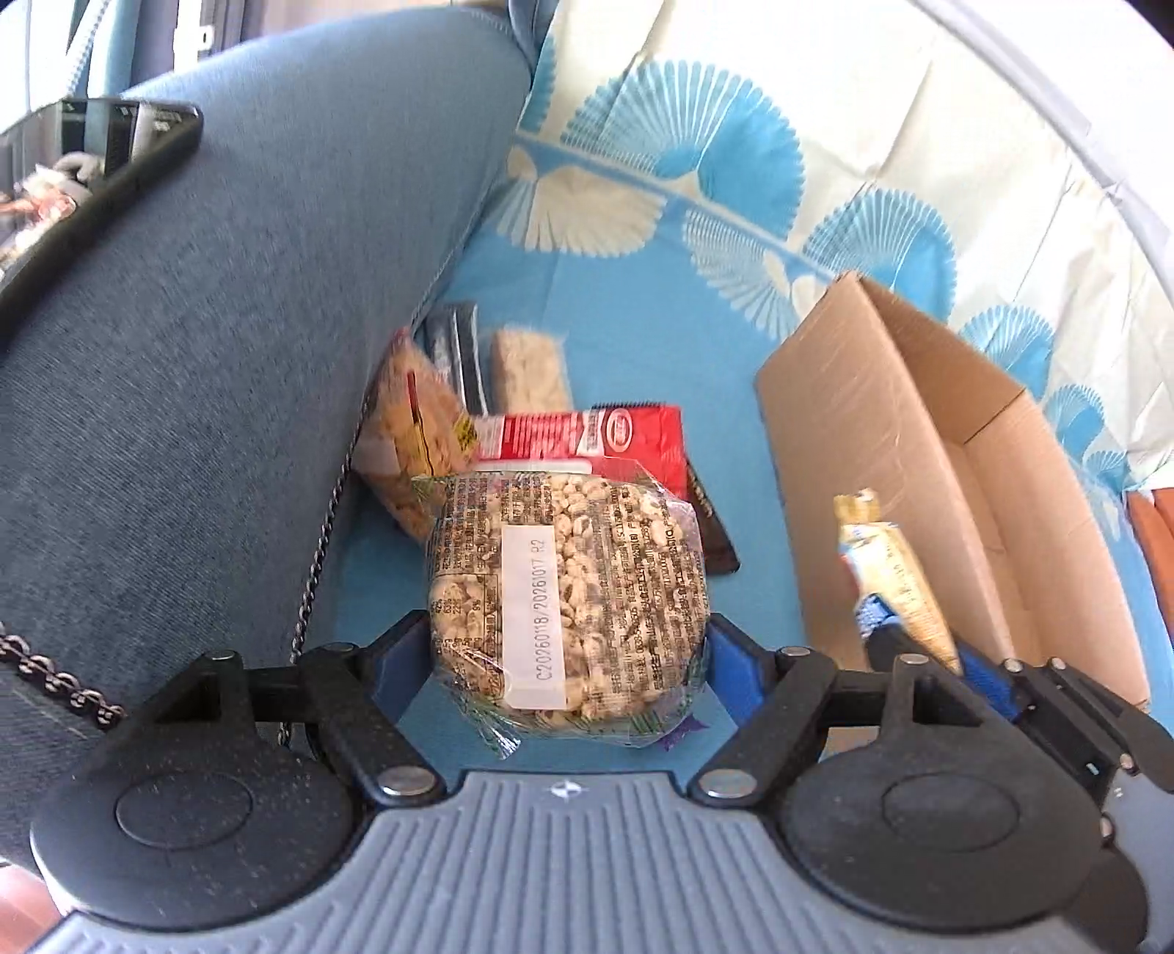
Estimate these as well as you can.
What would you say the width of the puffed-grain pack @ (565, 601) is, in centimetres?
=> 7.0
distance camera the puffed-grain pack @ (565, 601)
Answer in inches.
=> 5.0
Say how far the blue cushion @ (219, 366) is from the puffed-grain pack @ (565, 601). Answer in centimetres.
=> 10.1
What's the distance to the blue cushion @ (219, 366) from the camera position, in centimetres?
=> 10.9
